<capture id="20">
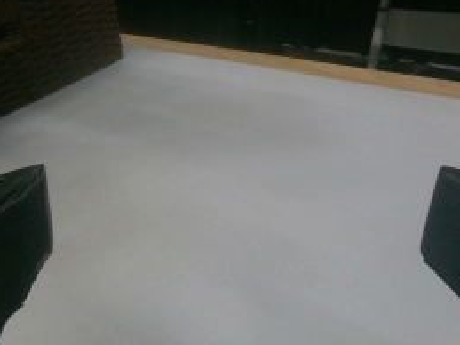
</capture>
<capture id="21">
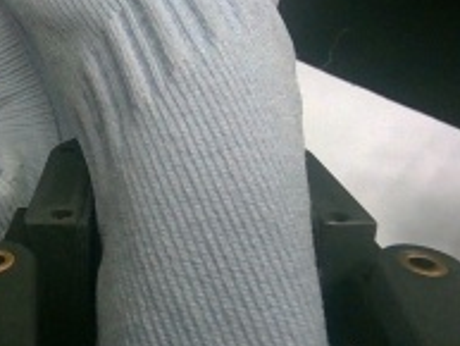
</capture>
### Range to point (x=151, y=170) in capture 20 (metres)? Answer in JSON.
{"value_m": 0.318}

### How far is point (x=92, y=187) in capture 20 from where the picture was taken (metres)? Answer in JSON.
{"value_m": 0.301}

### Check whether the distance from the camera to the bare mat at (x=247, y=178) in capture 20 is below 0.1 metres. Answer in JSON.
{"value": false}

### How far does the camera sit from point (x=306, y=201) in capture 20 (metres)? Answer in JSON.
{"value_m": 0.284}

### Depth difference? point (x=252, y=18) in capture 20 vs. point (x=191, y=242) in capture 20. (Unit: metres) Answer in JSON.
{"value_m": 1.541}

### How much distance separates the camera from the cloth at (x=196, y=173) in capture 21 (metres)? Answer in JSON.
{"value_m": 0.072}

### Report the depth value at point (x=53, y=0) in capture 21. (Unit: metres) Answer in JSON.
{"value_m": 0.084}

